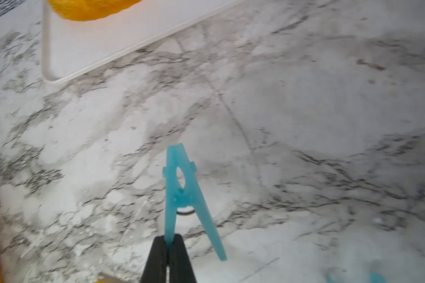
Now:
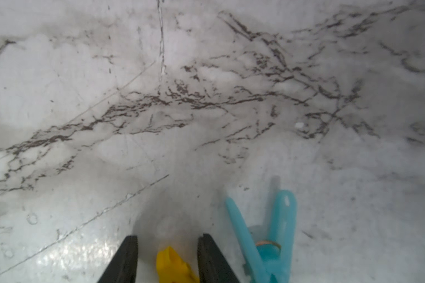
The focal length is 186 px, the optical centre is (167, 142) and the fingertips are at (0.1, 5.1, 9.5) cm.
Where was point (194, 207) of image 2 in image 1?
out of view
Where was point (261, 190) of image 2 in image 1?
[358, 272]
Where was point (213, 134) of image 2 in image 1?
[306, 228]
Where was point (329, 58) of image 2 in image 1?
[387, 170]
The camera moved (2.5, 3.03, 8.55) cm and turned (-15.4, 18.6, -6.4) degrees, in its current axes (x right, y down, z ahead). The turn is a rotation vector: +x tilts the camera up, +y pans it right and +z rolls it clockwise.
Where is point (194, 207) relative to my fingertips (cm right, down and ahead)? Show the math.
In image 1: out of view, so can't triangulate
Depth ≈ 9.6 cm
Right of the camera ≈ 1.4 cm
Down from the camera ≈ 3.1 cm
From the fingertips = (right, down, depth) − fingertips = (1.4, 3.1, 9.6) − (0.1, 5.1, 9.5) = (1.3, -2.0, 0.1) cm
Between the fingers? maybe
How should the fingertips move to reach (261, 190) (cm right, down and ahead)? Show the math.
In image 1: (358, 272)
Lens distortion: small, but non-square pixels can throw off triangulation
Depth ≈ 9.5 cm
Right of the camera ≈ 4.8 cm
Down from the camera ≈ 2.3 cm
From the fingertips = (right, down, depth) − fingertips = (4.8, 2.3, 9.5) − (0.1, 5.1, 9.5) = (4.7, -2.8, 0.0) cm
Between the fingers? no
